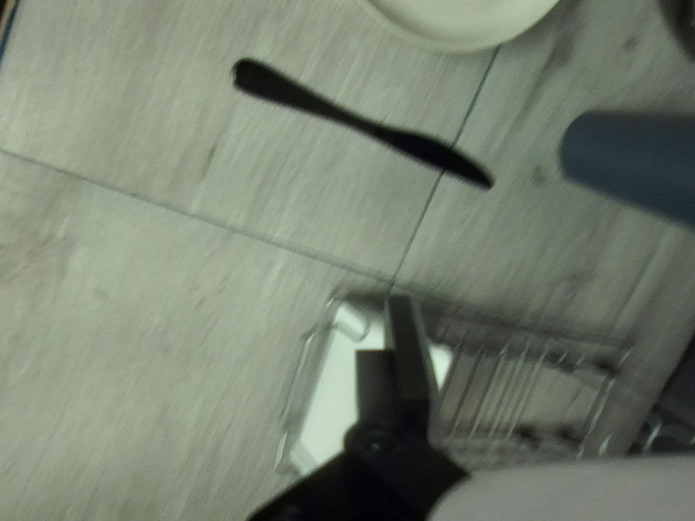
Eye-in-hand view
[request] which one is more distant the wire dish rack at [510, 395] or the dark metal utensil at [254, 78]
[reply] the wire dish rack
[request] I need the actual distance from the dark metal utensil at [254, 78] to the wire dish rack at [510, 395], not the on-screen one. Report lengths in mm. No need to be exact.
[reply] 413 mm
